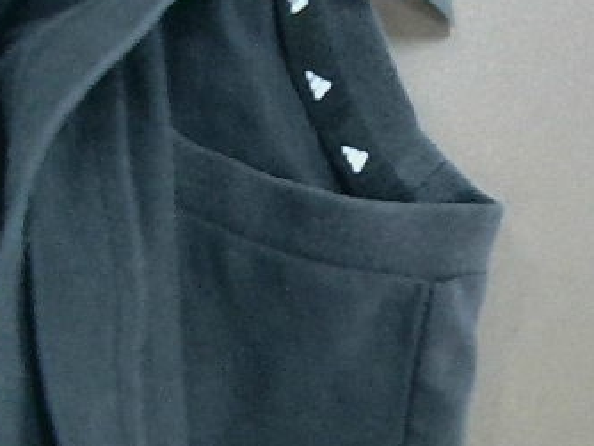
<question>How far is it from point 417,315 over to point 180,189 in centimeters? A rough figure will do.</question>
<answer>approximately 6 cm</answer>
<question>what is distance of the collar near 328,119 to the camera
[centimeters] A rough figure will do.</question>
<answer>approximately 19 cm</answer>
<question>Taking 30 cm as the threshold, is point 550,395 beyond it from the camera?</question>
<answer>no</answer>
